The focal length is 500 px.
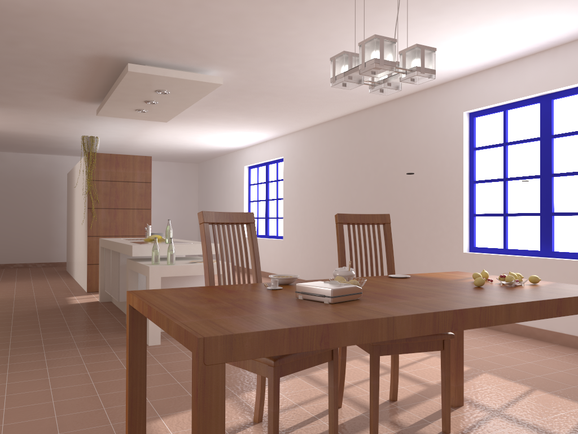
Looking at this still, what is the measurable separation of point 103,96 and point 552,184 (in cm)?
492

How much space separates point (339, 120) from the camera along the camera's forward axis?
7.11 m

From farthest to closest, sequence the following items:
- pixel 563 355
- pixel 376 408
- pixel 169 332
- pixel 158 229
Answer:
pixel 158 229 > pixel 563 355 > pixel 376 408 > pixel 169 332

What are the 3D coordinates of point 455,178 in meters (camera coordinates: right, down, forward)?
(1.73, -0.40, 5.21)

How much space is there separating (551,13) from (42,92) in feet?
17.1

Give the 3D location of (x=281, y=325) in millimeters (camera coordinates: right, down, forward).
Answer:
(-20, 285, 1314)

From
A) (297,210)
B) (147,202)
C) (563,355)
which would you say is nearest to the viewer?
(563,355)

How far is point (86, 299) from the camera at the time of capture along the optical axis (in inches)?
257

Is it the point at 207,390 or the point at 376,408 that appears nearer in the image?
the point at 207,390

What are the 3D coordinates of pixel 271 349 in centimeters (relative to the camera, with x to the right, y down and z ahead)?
(-4, 33, 126)

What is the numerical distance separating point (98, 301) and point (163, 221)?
20.1 ft

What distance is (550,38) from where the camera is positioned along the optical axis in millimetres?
4027

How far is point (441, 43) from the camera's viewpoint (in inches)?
163

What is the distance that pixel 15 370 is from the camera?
339cm

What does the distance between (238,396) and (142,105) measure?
4000mm

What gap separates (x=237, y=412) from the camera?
8.73 ft

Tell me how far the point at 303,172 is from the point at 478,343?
4412 mm

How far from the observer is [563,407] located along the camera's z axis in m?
2.75

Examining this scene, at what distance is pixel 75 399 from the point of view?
9.35 ft

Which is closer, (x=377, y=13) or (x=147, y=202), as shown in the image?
(x=377, y=13)

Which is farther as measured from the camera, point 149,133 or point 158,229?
point 158,229

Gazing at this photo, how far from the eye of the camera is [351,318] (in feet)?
4.65

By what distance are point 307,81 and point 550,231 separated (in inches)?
109
